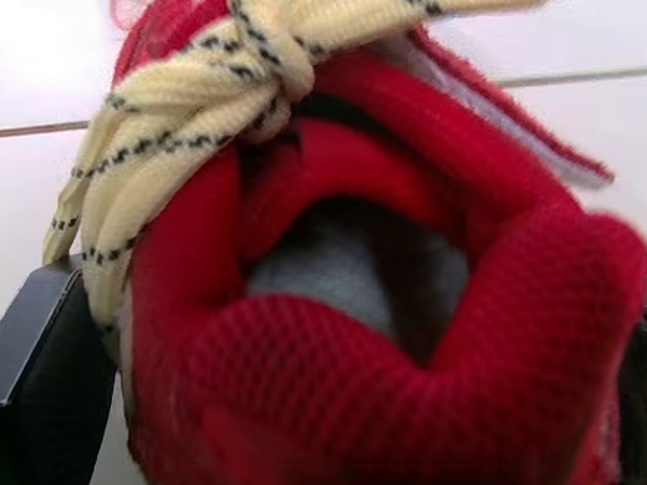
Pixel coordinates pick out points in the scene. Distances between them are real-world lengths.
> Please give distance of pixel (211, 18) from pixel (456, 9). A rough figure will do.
30 mm
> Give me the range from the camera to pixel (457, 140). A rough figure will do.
64 mm
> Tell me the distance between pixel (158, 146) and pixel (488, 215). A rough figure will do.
36 mm
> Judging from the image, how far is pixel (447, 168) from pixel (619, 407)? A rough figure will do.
37 mm
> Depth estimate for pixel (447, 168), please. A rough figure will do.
65 mm
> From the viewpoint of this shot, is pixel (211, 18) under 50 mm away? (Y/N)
N
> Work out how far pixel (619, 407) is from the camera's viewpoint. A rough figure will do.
73 mm
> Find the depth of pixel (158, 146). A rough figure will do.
63 mm
